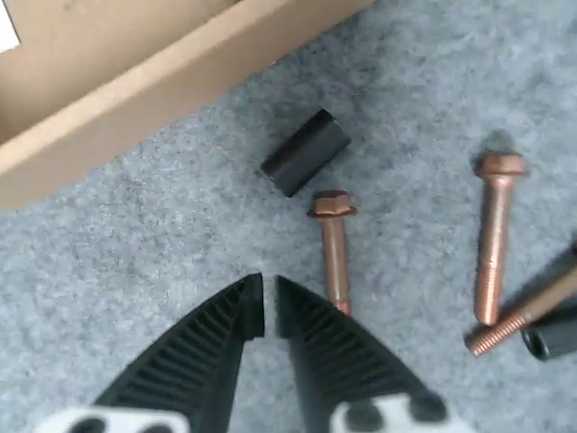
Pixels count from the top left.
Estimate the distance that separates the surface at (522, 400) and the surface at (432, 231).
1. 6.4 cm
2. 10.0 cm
2
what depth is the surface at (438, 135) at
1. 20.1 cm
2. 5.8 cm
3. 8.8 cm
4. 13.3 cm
4
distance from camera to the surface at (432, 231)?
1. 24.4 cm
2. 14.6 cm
2
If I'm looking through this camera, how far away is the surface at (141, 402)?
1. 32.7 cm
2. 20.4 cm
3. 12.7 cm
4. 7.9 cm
4
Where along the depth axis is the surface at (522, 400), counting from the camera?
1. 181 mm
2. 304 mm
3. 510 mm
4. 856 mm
1
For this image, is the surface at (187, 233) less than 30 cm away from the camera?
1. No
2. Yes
2
